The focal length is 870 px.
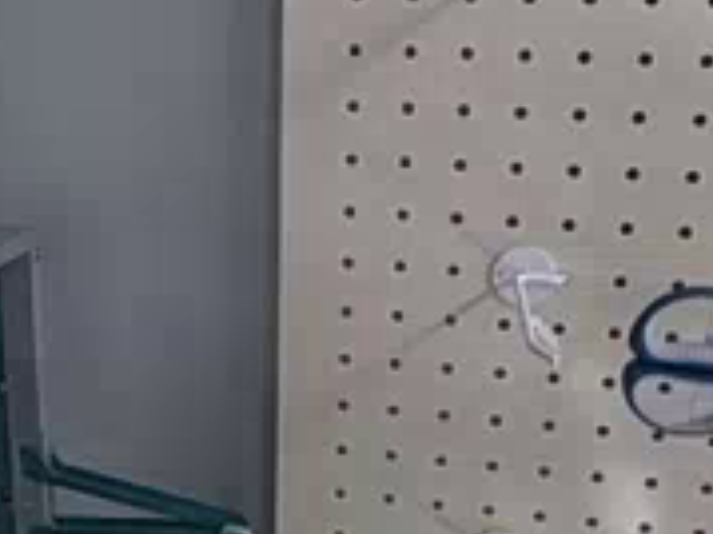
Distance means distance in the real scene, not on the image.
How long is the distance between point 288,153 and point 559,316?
171 mm

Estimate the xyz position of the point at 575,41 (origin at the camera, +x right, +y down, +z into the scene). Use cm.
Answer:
(10.8, -11.3, 43.5)

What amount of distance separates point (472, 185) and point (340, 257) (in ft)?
0.270

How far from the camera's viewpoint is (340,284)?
48.9cm

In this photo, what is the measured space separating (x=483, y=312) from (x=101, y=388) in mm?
261

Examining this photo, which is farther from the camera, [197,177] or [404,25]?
[197,177]

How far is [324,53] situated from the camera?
0.452 metres

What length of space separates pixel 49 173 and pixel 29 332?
143mm

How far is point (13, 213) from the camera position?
0.540 metres

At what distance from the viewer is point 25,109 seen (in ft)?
1.695

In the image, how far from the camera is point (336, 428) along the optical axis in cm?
51.7

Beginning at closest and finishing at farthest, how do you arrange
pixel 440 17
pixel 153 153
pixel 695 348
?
pixel 695 348
pixel 440 17
pixel 153 153

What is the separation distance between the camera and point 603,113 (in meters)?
0.444

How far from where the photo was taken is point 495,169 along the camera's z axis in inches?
18.08

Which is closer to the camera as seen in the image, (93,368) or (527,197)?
(527,197)

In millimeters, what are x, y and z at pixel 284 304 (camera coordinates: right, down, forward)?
(-42, 21, 497)

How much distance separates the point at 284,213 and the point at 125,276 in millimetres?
130

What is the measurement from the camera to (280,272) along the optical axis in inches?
19.37

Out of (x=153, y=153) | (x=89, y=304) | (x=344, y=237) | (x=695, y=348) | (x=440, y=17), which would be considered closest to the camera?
(x=695, y=348)

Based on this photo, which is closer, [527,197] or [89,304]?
[527,197]

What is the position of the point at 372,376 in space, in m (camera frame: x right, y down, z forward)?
(0.008, 0.062, 0.503)

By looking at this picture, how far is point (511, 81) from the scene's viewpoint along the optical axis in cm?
44.5

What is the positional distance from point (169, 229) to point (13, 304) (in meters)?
0.132
